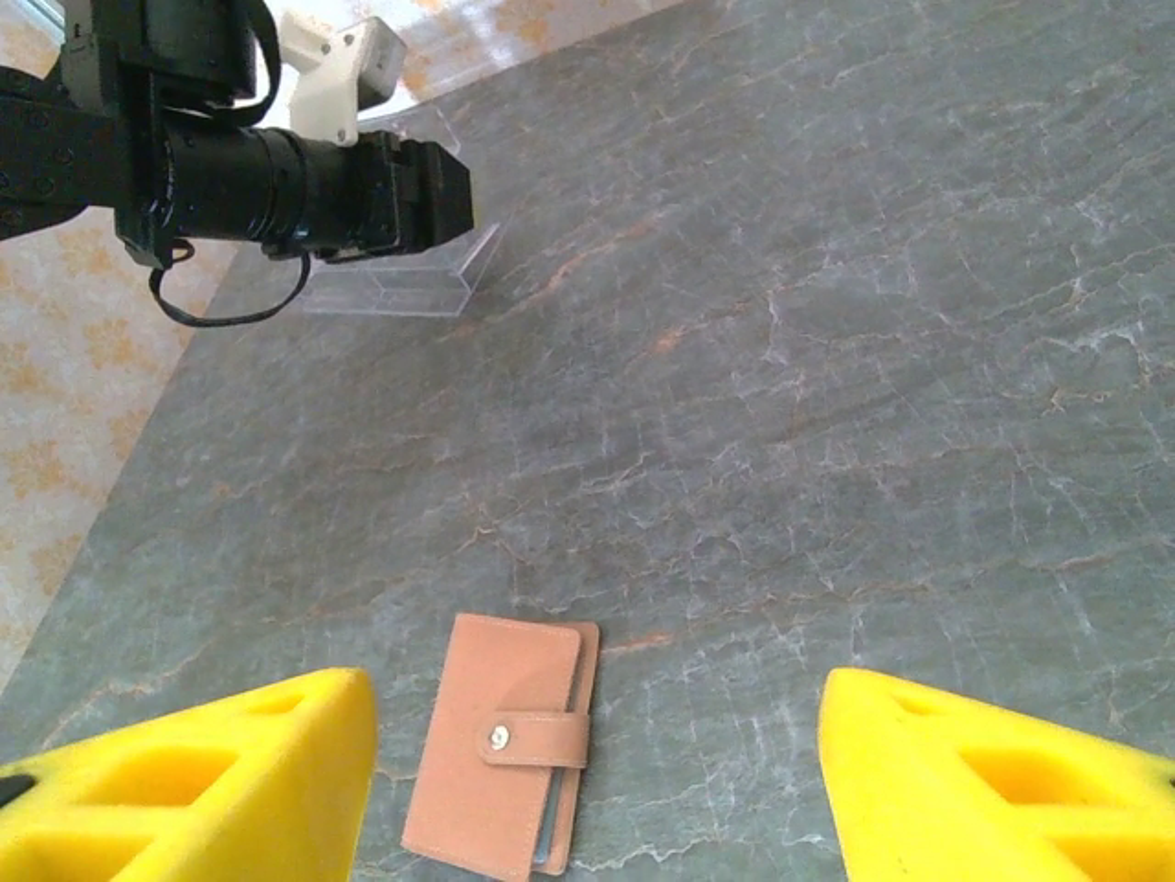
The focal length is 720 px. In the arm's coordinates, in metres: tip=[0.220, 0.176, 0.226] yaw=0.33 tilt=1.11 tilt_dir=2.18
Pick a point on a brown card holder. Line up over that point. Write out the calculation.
Brown card holder: at (502, 765)
Where the gripper would land: (898, 830)
Error right in the picture: about -0.155 m
Error up in the picture: about 0.030 m
Picture right, in the arm's axes = (cos(yaw), sin(yaw)) = (cos(0.33), sin(0.33)) = (0.946, 0.324)
Picture up, in the arm's axes = (-sin(yaw), cos(yaw)) = (-0.324, 0.946)
Move = error right * picture right + error up * picture up = -0.155 * (0.946, 0.324) + 0.030 * (-0.324, 0.946) = (-0.156, -0.022) m
Target = tip + move = (0.220, 0.176) + (-0.156, -0.022) = (0.064, 0.154) m
Distance to move = sqrt((-0.156)^2 + (-0.022)^2) = 0.158 m
Lined up before the move (within 0.02 m)? 0.158 >= 0.02, so no
